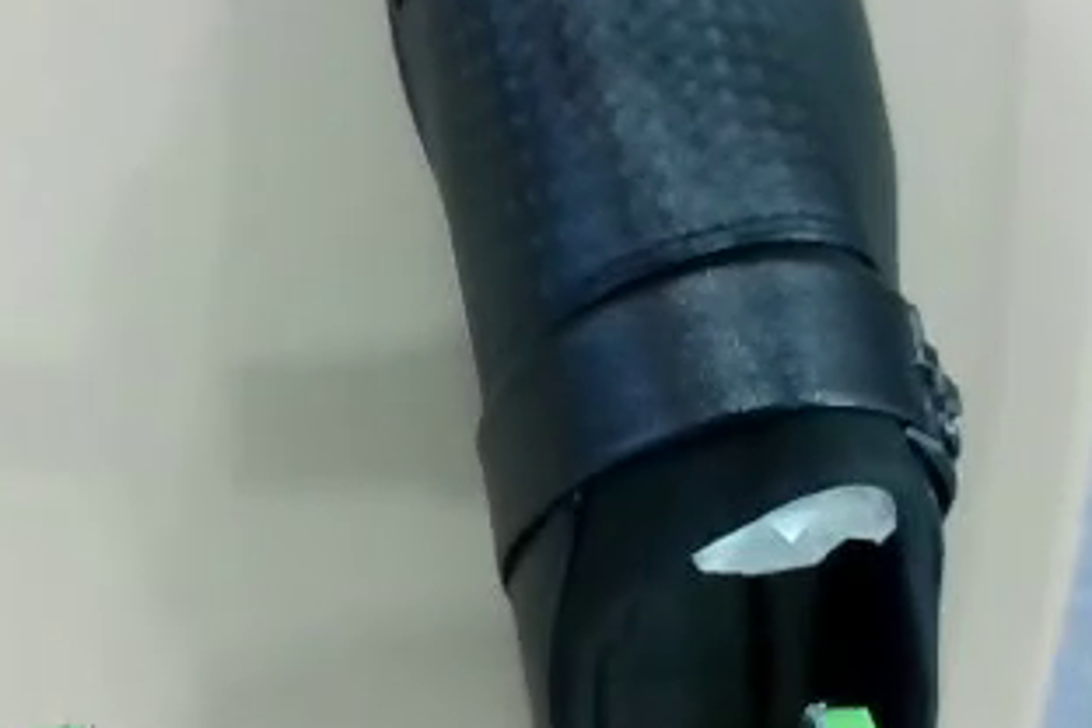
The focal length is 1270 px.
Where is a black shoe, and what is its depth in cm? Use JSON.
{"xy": [624, 8], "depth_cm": 18.4}
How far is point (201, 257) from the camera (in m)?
0.244
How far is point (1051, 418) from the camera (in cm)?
26.3
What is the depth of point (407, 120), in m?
0.239
